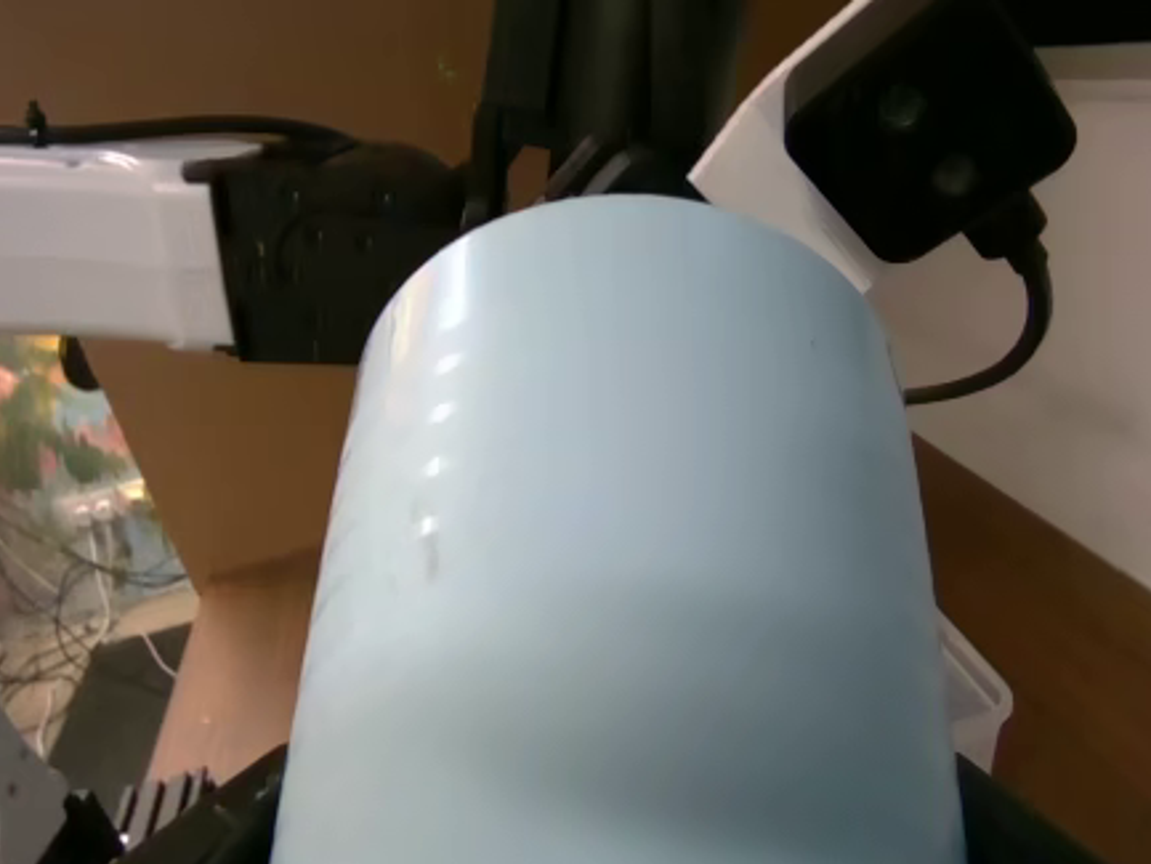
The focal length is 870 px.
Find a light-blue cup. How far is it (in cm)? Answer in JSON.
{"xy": [610, 612], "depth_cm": 6.9}
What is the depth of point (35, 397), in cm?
224.0
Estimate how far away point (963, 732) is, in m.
0.46
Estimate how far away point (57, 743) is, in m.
1.94
